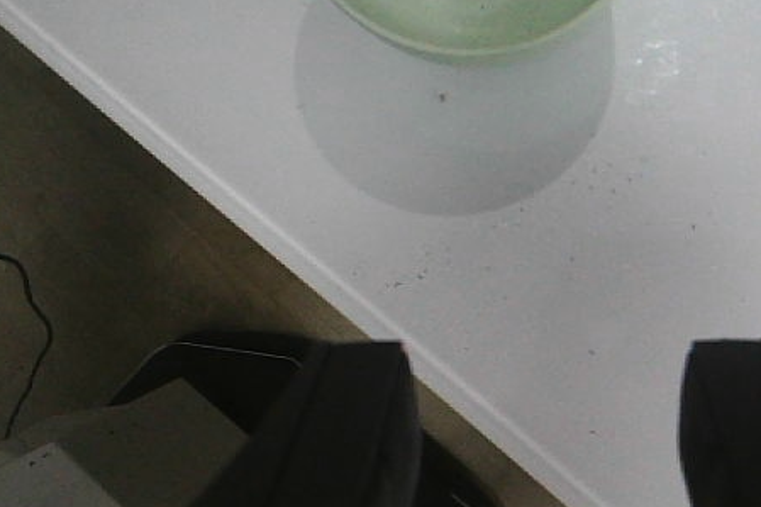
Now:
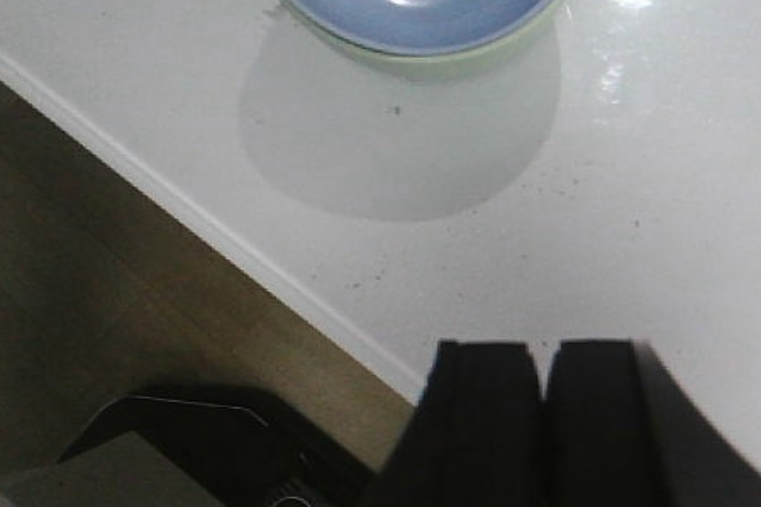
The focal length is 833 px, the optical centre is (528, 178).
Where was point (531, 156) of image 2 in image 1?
[582, 150]
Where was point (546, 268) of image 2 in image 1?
[595, 271]
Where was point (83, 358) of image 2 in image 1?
[134, 302]
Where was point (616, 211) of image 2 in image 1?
[671, 211]
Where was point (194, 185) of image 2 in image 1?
[233, 173]
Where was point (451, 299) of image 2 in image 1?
[496, 300]
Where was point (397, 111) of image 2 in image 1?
[442, 98]
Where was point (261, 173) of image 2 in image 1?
[302, 162]
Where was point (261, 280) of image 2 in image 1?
[302, 274]
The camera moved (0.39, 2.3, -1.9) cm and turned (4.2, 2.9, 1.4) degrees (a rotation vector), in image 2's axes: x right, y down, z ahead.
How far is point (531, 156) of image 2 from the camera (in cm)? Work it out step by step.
In image 1: (582, 150)
Lens distortion: small
Without the rotation = (582, 150) rotated by (-4.2, -2.9, -1.4) degrees = (540, 210)
Parallax in y = 210 - 156 = 54 px
Pixels from centre = 210 - 178 = 32 px
Depth = (focal length * move down - pixels from centre * move ahead) / parallax = (833 * 2.3 - 32 * (-1.9)) / 54 = (1915.9 - (-60.8)) / 54 = 1976.7 / 54 = 36.6 cm
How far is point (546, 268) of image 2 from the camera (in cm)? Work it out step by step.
In image 1: (595, 271)
Lens distortion: small
Without the rotation = (595, 271) rotated by (-4.2, -2.9, -1.4) degrees = (556, 332)
Parallax in y = 332 - 268 = 64 px
Pixels from centre = 332 - 178 = 154 px
Depth = (focal length * move down - pixels from centre * move ahead) / parallax = (833 * 2.3 - 154 * (-1.9)) / 64 = (1915.9 - (-292.6)) / 64 = 2208.5 / 64 = 34.5 cm
